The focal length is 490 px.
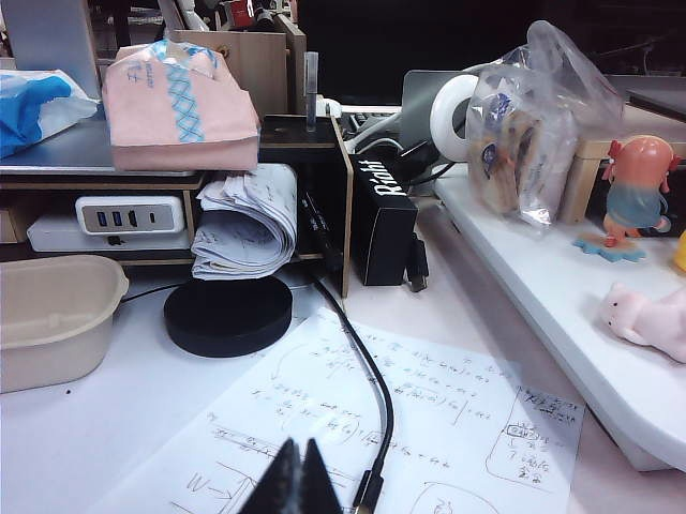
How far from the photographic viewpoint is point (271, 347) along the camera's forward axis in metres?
0.37

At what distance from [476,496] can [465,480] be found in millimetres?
11

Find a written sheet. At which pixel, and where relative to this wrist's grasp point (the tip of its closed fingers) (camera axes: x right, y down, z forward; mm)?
(417, 419), offset (53, 69, 221)

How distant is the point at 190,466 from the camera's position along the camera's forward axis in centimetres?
27.7

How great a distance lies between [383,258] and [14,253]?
1.021ft

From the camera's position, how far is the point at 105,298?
0.38 m

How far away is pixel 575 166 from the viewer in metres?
0.44

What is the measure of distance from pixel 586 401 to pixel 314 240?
24.4 cm

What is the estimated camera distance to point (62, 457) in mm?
278

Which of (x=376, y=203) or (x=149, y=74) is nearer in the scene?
(x=149, y=74)

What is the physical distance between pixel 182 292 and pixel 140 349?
0.06m

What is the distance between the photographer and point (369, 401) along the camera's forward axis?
0.33 meters

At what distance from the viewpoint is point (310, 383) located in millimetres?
341

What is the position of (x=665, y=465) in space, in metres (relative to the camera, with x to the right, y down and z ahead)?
(0.181, 0.121, 0.279)

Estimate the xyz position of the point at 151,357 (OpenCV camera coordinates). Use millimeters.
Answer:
(-145, 75, 359)

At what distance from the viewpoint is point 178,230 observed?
0.40 metres

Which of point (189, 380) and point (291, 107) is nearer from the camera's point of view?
point (189, 380)

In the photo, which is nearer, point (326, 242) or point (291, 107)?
point (326, 242)
